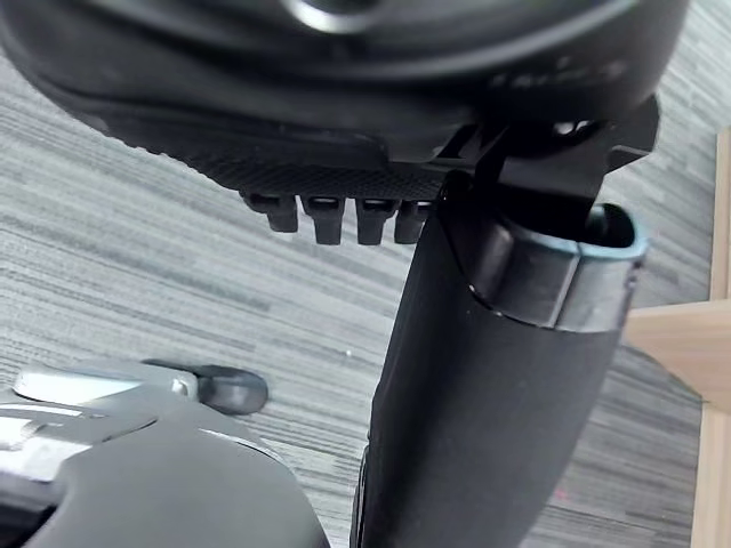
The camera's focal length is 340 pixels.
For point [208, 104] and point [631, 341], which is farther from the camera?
point [631, 341]
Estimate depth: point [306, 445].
approx. 52.5 cm
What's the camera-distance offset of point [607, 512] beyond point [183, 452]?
approx. 47.7 cm
